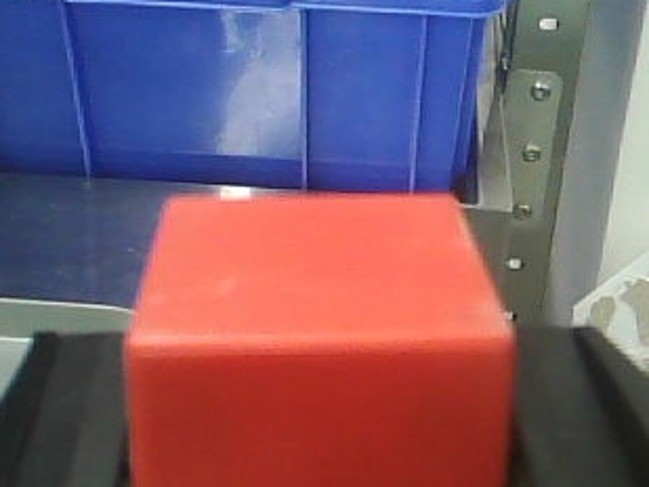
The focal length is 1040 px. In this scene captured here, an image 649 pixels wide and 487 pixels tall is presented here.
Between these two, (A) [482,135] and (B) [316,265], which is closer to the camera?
(B) [316,265]

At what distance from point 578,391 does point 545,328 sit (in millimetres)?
11

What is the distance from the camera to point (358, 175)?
0.626 m

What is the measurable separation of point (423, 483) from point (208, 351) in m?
0.024

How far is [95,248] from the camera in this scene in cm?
57.1

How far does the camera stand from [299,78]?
22.93 inches

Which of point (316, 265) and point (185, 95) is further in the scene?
point (185, 95)

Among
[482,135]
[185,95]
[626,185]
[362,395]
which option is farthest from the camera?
[626,185]

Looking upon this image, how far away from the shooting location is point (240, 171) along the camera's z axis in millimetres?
635

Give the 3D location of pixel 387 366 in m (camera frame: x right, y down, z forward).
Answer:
(0.005, 0.010, 0.087)

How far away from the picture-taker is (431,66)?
22.40 inches

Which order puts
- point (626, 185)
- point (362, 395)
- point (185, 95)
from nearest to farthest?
point (362, 395)
point (185, 95)
point (626, 185)

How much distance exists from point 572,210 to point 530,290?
158 millimetres

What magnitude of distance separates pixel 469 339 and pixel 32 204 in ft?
1.809

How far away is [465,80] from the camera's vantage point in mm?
582

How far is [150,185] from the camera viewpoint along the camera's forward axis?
0.625 m

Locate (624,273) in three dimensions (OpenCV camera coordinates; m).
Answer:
(0.245, 0.024, 0.870)

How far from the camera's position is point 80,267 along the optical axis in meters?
0.556

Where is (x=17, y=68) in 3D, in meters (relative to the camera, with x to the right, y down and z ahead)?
(-0.177, -0.101, 0.595)

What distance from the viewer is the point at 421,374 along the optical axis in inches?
3.46

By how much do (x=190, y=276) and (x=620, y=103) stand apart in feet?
2.548

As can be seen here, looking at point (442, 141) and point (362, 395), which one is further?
point (442, 141)

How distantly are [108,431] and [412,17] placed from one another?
476mm
